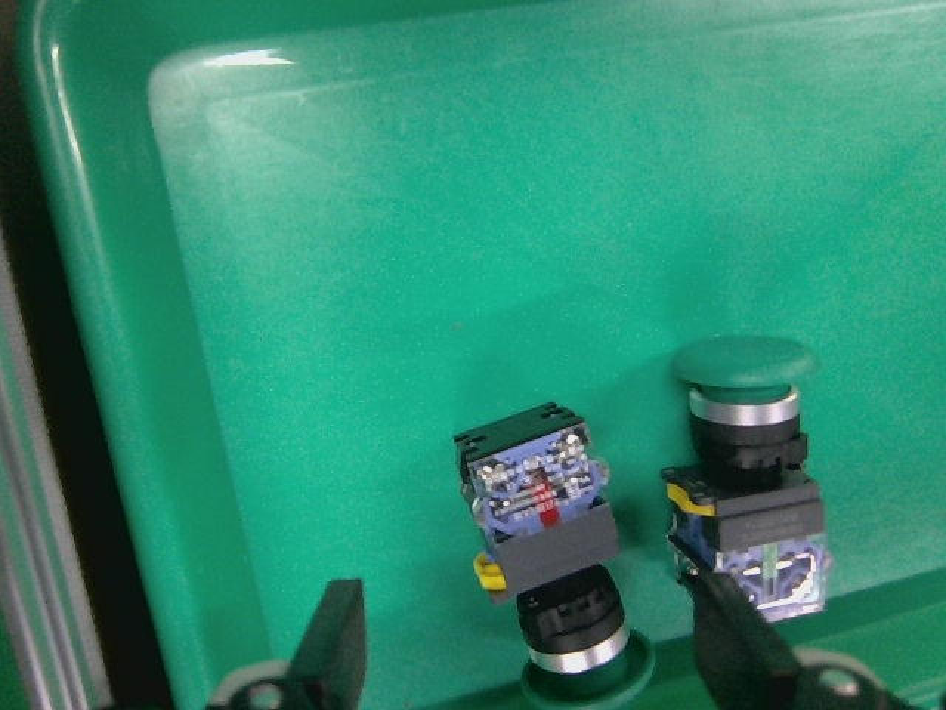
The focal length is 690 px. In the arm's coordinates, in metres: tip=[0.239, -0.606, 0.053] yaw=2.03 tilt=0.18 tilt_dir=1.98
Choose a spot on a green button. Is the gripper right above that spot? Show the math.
Green button: pixel (538, 512)
Spot straight below the gripper: (508, 569)
Offset right in the picture ≈ 0.008 m
Offset up in the picture ≈ 0.015 m
Picture right, in the arm's axes = (cos(yaw), sin(yaw)) = (cos(2.03), sin(2.03)) = (-0.443, 0.896)
Picture up, in the arm's axes = (-sin(yaw), cos(yaw)) = (-0.896, -0.443)
Move = offset right * picture right + offset up * picture up = 0.008 * (-0.443, 0.896) + 0.015 * (-0.896, -0.443) = (-0.017, 0.001) m
Goal = tip + move = (0.239, -0.606) + (-0.017, 0.001) = (0.222, -0.605) m
Length of the move = sqrt((-0.017)^2 + 0.001^2) = 0.017 m
Lined up (within 0.02 m)? 0.017 < 0.02, so yes
